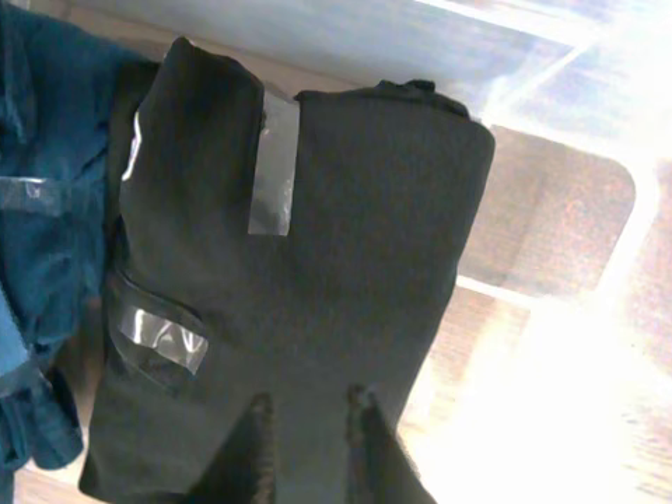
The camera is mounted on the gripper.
Question: Estimate depth: point (x=584, y=179). Report lengths in centimetres. Tell me briefly.
Answer: From the viewpoint of this photo, point (x=584, y=179) is 20.2 cm away.

Question: Estimate depth: point (x=167, y=324). Report lengths in centimetres. Tell me briefly.
Answer: The depth of point (x=167, y=324) is 15.8 cm.

Question: Point (x=504, y=370) is how far from the camera? Report lengths in centimetres. Tell me briefly.
Answer: The z-distance from the camera to point (x=504, y=370) is 21.9 cm.

Question: Now find how far point (x=584, y=179) is from point (x=167, y=324). Report lengths in centimetres. Tell me briefly.
Answer: The Euclidean distance from point (x=167, y=324) to point (x=584, y=179) measures 18.0 cm.

Question: What depth would a depth sensor at the camera report for point (x=564, y=244)? Report lengths in centimetres. Tell me briefly.
Answer: In camera coordinates, point (x=564, y=244) has a depth of 20.7 cm.

